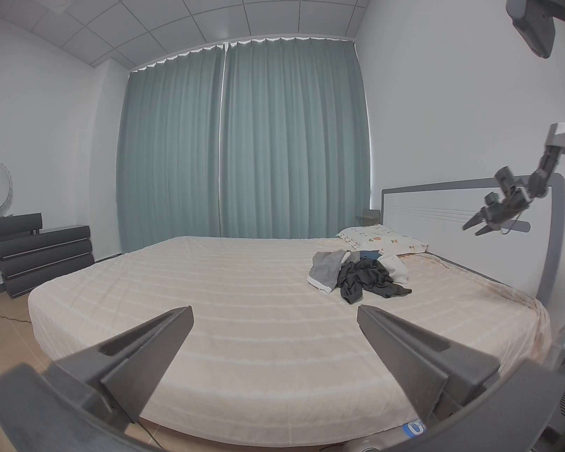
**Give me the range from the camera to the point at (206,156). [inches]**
74.5 inches.

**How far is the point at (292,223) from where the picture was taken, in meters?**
It's roughly 1.995 meters from the lens.

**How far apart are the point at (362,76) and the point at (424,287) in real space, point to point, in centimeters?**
I'd say 236.5 centimeters.

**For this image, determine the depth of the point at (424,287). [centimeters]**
The point at (424,287) sits about 60.9 centimeters away.

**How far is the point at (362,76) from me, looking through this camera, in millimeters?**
Maybe 1705 millimeters.

